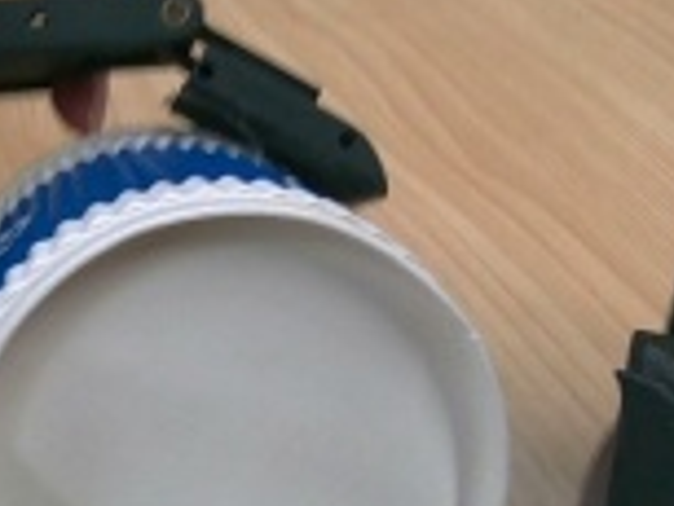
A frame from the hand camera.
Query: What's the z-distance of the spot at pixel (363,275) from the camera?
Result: around 0.103 m
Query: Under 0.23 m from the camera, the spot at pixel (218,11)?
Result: no
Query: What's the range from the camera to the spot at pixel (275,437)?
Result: around 0.104 m
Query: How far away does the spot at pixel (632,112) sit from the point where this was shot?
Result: around 0.355 m
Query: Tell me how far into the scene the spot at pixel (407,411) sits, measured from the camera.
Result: around 0.107 m
